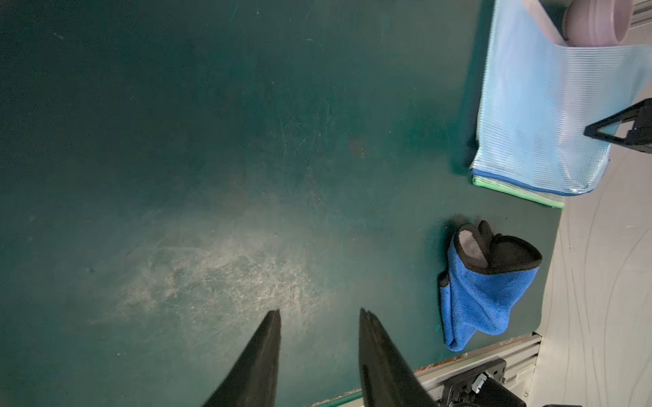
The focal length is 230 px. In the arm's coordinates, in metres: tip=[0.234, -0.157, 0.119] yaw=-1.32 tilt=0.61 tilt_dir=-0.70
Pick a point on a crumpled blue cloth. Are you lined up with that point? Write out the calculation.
Crumpled blue cloth: pixel (483, 292)
Spot straight below the gripper: (258, 248)
Gap right in the picture ≈ 0.264 m
Gap up in the picture ≈ -0.085 m
Picture right, in the arm's axes = (cos(yaw), sin(yaw)) = (cos(-1.32), sin(-1.32)) = (0.248, -0.969)
Picture up, in the arm's axes = (-sin(yaw), cos(yaw)) = (0.969, 0.248)
Move = gap right × picture right + gap up × picture up = 0.264 × (0.248, -0.969) + (-0.085) × (0.969, 0.248) = (-0.017, -0.277) m
New position = tip + move = (0.234, -0.157) + (-0.017, -0.277) = (0.217, -0.434) m
Length of the move = √((-0.017)² + (-0.277)²) = 0.278 m
Lined up (within 0.02 m)? 0.278 ≥ 0.02, so no
